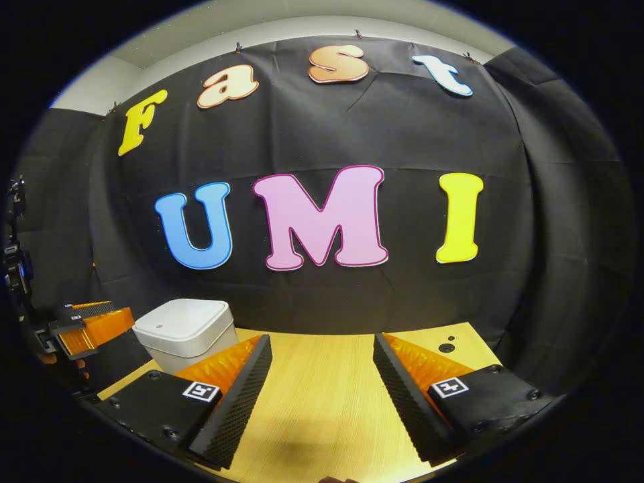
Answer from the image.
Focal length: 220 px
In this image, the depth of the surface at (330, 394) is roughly 44.7 cm.
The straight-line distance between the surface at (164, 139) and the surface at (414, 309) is 120.4 cm.
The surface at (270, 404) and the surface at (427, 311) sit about 63.8 cm from each other.
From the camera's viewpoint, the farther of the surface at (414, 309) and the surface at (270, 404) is the surface at (414, 309).
